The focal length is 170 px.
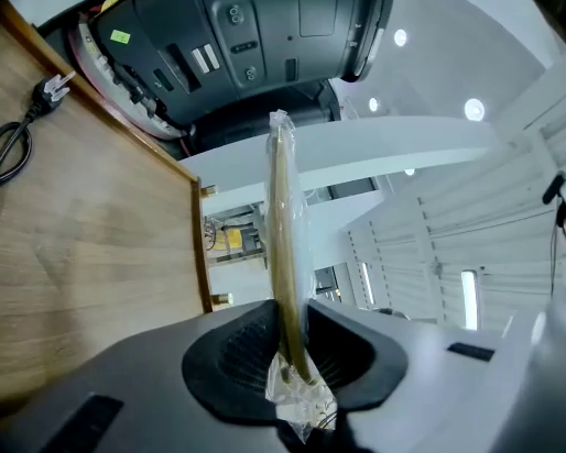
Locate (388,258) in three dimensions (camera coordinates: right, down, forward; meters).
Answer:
(2.148, 0.677, 3.012)

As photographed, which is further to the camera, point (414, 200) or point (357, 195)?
point (357, 195)

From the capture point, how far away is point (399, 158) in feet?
2.109

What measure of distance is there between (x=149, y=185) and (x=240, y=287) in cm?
298.7

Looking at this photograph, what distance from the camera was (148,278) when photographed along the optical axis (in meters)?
0.178

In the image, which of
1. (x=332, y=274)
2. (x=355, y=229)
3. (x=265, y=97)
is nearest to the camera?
(x=265, y=97)

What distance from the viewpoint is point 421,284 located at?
2192 mm

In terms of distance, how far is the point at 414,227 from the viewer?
2.173 m

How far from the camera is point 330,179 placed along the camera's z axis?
0.748m

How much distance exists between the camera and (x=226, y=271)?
2813mm

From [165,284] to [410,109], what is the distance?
14.953ft

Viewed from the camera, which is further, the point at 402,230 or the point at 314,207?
the point at 314,207

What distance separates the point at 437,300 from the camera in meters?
1.852

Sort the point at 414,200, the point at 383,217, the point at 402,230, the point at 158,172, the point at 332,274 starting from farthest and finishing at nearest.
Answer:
the point at 332,274 > the point at 383,217 > the point at 402,230 > the point at 414,200 > the point at 158,172

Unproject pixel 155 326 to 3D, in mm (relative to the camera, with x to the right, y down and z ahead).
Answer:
(-165, 129, 168)

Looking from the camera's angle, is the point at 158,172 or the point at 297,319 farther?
the point at 158,172

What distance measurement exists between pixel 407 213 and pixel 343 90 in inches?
143.24

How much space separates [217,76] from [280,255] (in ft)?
2.262

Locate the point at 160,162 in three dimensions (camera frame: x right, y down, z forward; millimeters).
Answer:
(-202, -104, 228)

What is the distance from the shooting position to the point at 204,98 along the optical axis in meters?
0.527

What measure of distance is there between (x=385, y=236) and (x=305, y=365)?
349.5 centimetres

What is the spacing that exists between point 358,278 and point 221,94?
15.081ft

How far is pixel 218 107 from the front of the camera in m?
0.614
